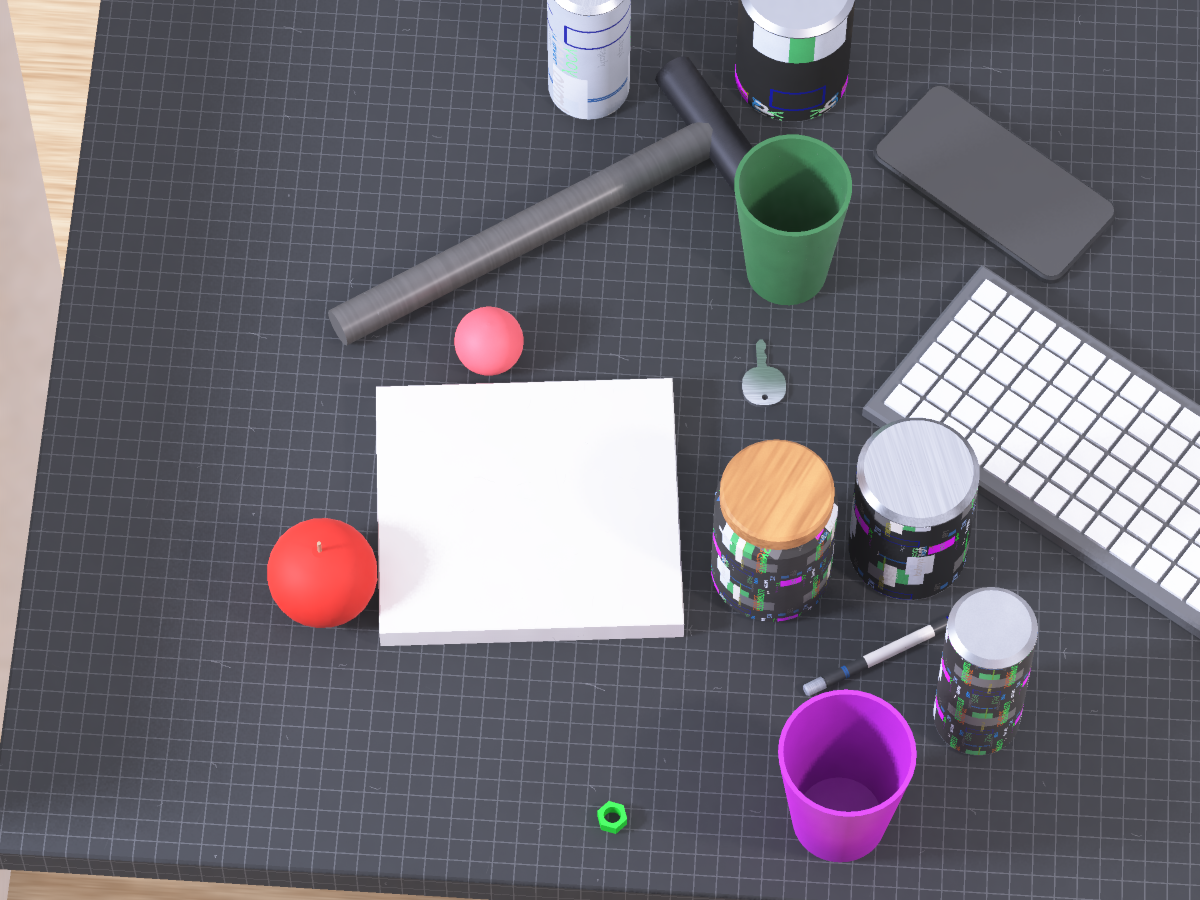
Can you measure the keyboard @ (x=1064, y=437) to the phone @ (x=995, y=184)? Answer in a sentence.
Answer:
Between the keyboard @ (x=1064, y=437) and the phone @ (x=995, y=184), the distance is 19 centimetres.
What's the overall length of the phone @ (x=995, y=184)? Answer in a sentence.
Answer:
The longest measurement of the phone @ (x=995, y=184) is around 15 centimetres.
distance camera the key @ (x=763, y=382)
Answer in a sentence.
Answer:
From the viewpoint of this photo, the key @ (x=763, y=382) is 299 centimetres away.
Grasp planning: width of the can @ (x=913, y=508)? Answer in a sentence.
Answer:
A grasp on the can @ (x=913, y=508) requires a jaw opening of about 7 centimetres.
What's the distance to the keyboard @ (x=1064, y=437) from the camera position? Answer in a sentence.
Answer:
The distance from the camera to the keyboard @ (x=1064, y=437) is 296 centimetres.
